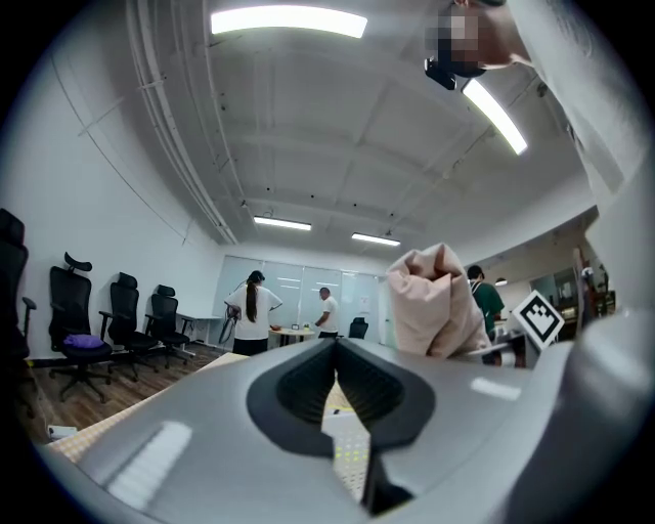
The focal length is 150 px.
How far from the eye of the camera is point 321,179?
2927mm

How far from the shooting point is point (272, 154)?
236.9 cm

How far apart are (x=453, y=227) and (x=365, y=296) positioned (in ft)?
9.191

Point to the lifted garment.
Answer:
[434, 301]

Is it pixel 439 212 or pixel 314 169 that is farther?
pixel 439 212

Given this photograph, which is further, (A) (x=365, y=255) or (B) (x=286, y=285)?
(A) (x=365, y=255)

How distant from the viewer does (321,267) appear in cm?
399.0

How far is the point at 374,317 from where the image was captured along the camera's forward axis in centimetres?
384.5

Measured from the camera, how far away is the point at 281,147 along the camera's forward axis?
89.32 inches

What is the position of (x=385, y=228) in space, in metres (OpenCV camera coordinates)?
(1.522, -0.899, 4.152)

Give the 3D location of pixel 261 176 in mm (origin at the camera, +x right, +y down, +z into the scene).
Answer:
(-1452, -1758, 2823)

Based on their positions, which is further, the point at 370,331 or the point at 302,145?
the point at 370,331

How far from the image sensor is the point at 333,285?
389.9cm

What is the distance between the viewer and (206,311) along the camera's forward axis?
2.811 m

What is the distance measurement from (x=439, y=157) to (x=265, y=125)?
9.649 ft

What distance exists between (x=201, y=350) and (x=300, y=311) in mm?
2307

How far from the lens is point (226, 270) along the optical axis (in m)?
3.378

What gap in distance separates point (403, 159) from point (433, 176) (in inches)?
28.93
